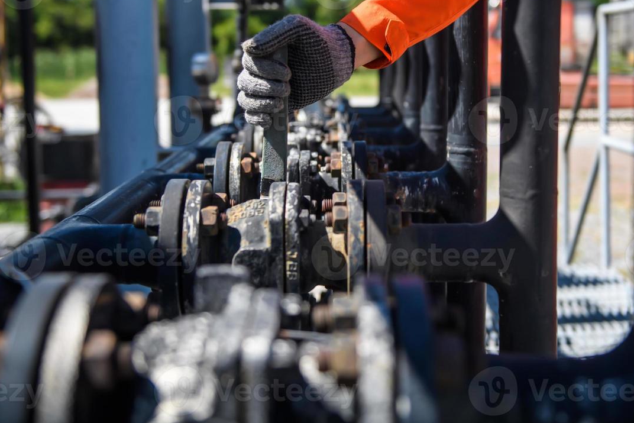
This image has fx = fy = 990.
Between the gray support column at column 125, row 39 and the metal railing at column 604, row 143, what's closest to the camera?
gray support column

